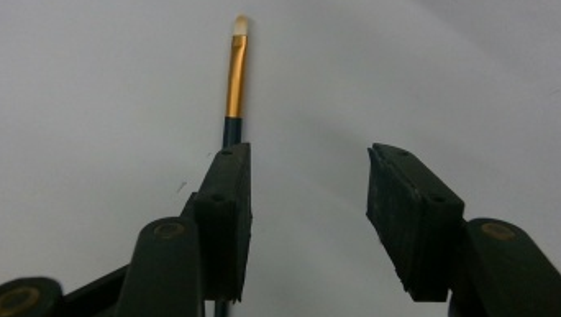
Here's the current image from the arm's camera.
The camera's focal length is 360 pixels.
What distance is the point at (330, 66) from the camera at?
16 cm
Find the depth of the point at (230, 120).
15 cm
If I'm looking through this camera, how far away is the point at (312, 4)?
15 cm
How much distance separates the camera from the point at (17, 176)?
16 cm
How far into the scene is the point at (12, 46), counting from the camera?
15 cm
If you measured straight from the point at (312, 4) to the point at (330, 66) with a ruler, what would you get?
3 cm
